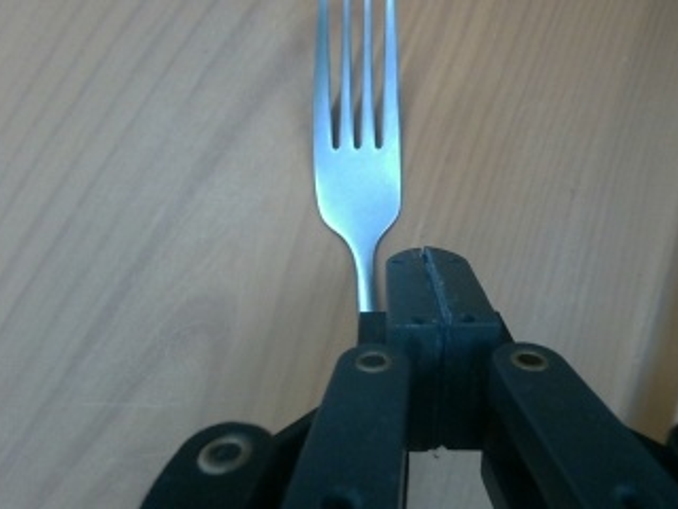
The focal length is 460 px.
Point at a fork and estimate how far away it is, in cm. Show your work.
Location: (357, 155)
Opposite edges: (314, 155), (399, 155)
Span in pixels = 399 - 314 = 85 px
Real span ~ 2.4 cm
Distance from the camera = focal length * real span / span in pixels = 460 * 2.4 / 85 = 13.0 cm
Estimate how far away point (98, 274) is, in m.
0.117
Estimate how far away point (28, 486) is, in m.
0.108
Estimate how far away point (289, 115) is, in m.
0.130
